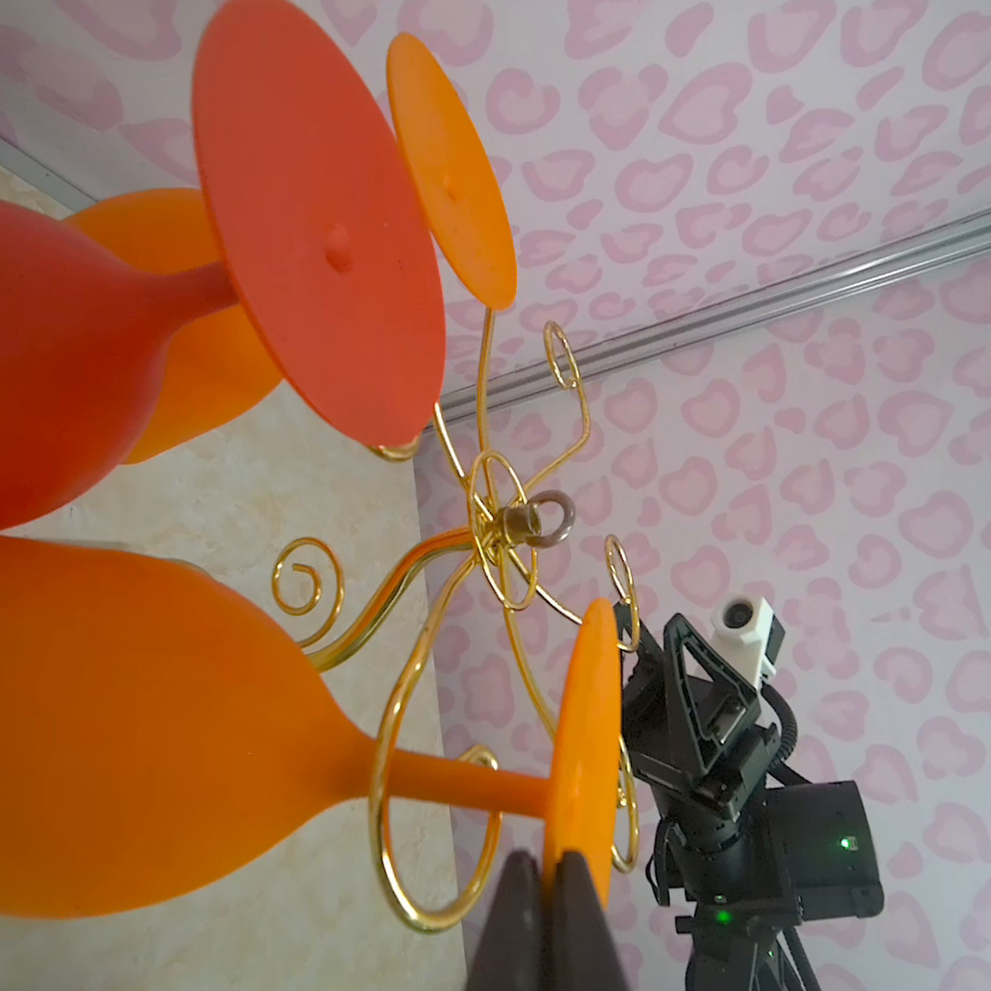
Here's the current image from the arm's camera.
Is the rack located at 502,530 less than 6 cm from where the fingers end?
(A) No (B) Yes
(A)

